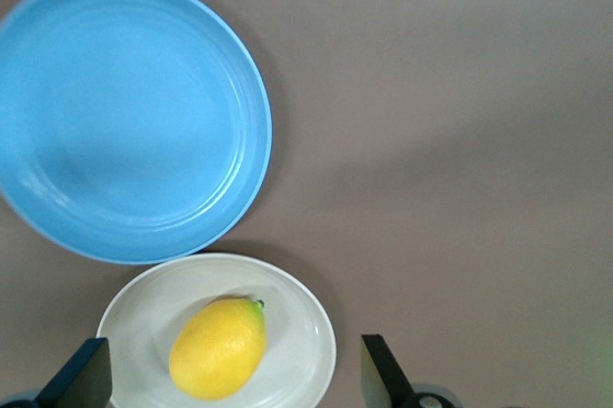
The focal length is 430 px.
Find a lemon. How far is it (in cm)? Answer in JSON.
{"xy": [216, 351], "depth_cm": 29.6}
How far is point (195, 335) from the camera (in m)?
0.305
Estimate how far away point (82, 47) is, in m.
0.277
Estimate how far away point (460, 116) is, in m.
0.311
